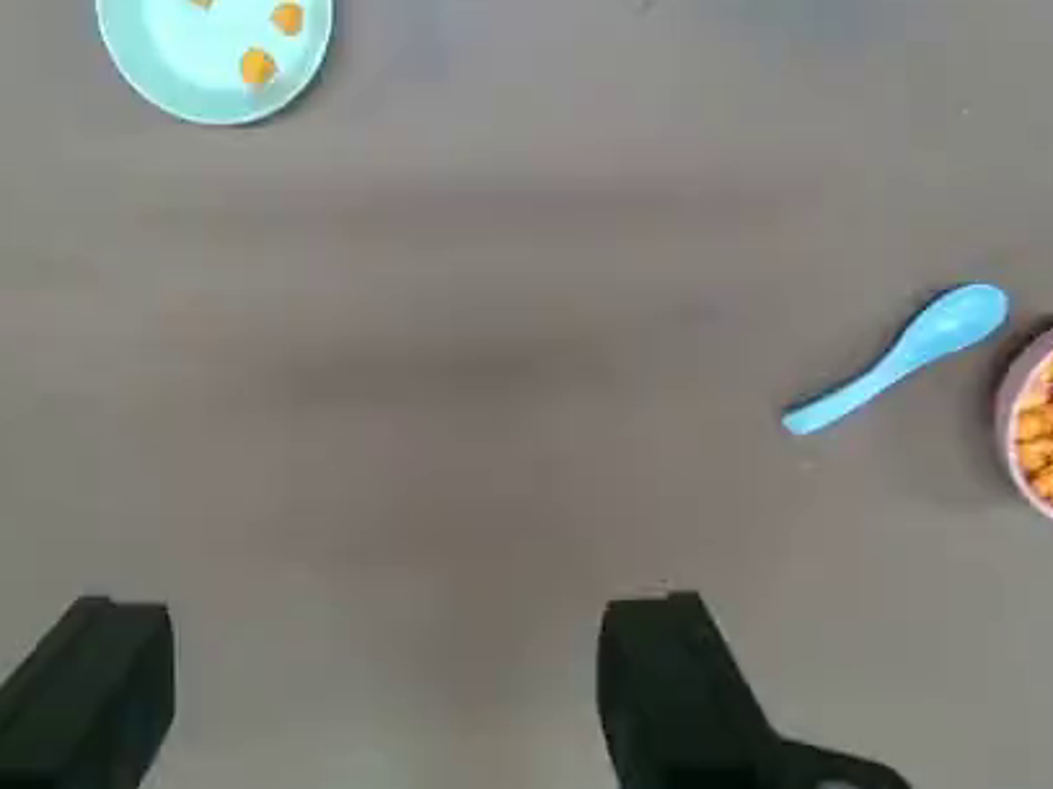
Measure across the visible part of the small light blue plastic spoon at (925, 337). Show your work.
True size ≈ 15.2 cm
Edge pixels: (782, 417), (1006, 293)
Size in pixels = √((1006 − 782)² + (417 − 293)²) = 256 px
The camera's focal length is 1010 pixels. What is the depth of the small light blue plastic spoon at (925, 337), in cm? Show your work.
Depth = focal length × true size ÷ size in pixels = 1010 × 15.2 ÷ 256 = 60.0 cm
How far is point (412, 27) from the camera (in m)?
0.559
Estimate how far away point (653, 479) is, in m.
0.640
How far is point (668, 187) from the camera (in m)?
0.589
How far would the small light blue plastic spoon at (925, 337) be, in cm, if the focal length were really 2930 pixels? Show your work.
Depth = focal length × true size ÷ size in pixels = 2930 × 15.2 ÷ 256 = 174.0 cm
